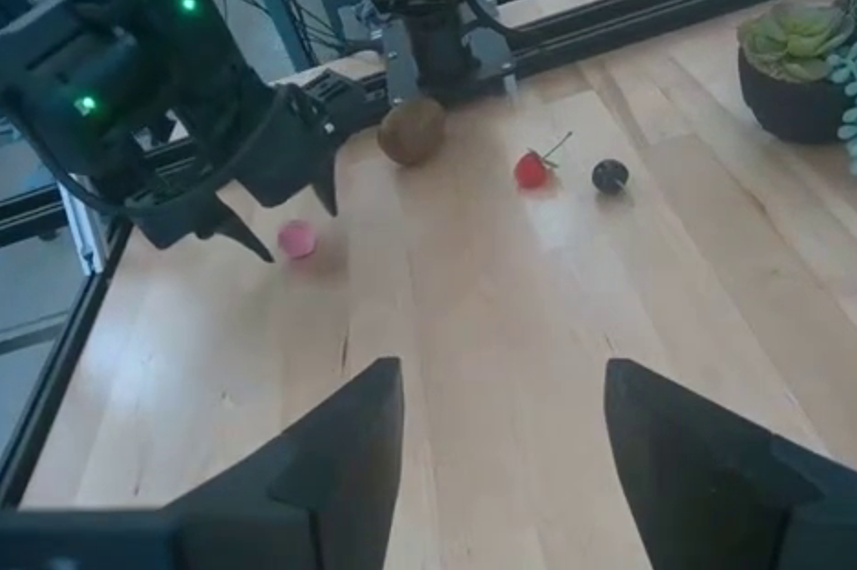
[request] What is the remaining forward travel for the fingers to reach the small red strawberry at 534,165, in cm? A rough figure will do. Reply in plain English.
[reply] The remaining forward travel before the fingers are even with the small red strawberry at 534,165 is 36 centimetres.
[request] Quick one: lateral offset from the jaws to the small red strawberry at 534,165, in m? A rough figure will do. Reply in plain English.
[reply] Centering the tool tip on the small red strawberry at 534,165 calls for a sideways translation of 0.06 metres right.
